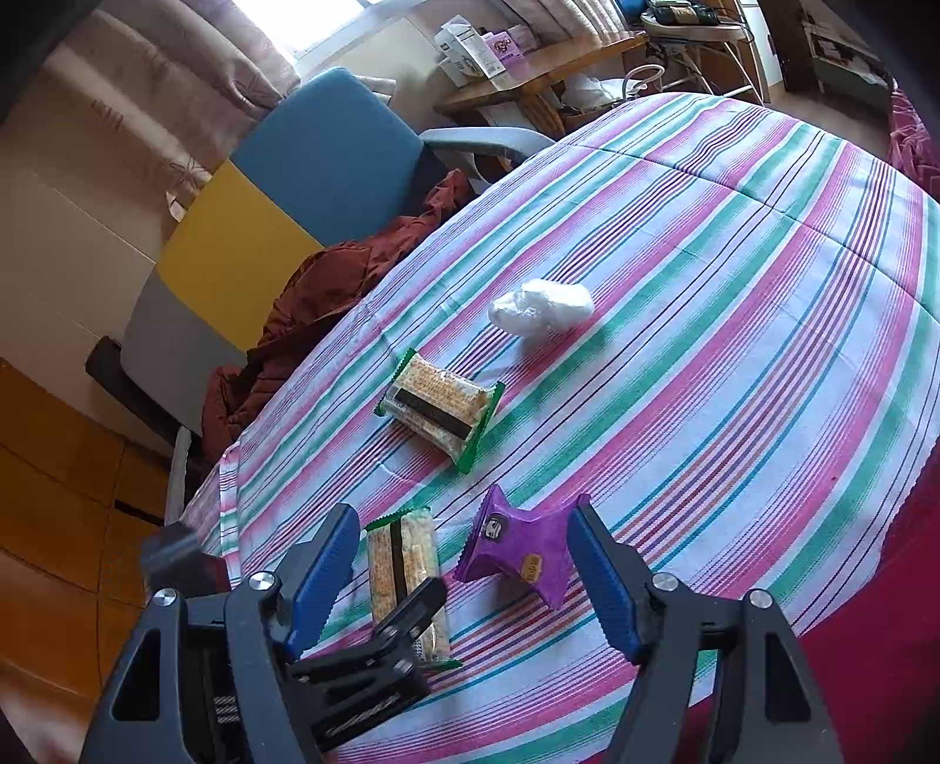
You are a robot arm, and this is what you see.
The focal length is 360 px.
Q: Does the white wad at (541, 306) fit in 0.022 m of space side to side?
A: no
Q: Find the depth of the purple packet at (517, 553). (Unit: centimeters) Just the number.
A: 15.8
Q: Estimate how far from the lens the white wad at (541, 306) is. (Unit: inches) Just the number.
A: 8.6
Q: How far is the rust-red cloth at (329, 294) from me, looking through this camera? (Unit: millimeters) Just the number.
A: 514
